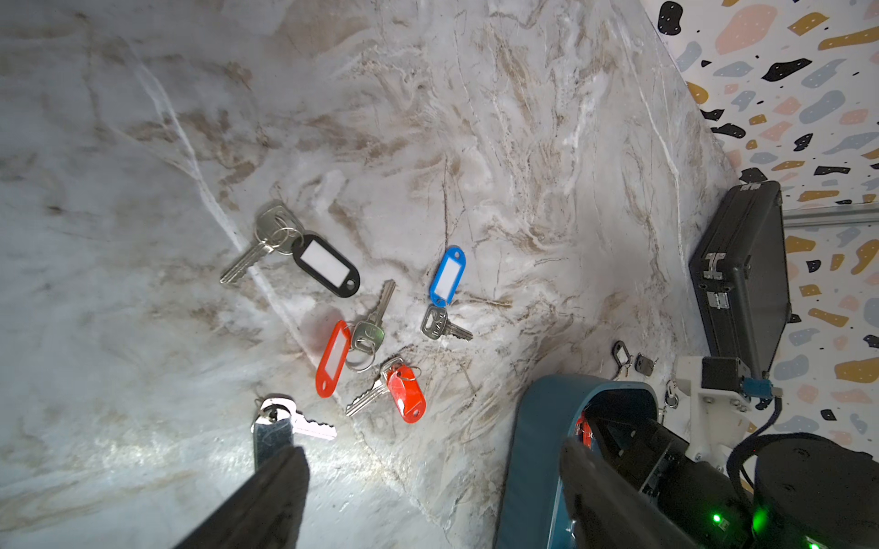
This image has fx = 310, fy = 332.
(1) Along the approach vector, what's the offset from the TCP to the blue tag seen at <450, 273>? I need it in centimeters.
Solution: 16.4 cm
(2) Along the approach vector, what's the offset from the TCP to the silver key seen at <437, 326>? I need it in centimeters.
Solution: 14.7 cm
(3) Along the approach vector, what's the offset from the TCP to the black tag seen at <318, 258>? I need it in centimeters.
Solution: 11.9 cm
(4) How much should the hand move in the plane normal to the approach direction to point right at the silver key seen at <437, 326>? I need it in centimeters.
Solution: Right 0.2 cm, down 5.3 cm
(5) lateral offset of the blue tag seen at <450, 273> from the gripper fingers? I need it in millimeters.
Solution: Right 12 mm
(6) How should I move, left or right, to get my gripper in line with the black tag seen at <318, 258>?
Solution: Left
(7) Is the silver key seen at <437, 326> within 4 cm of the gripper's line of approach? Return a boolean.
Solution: False
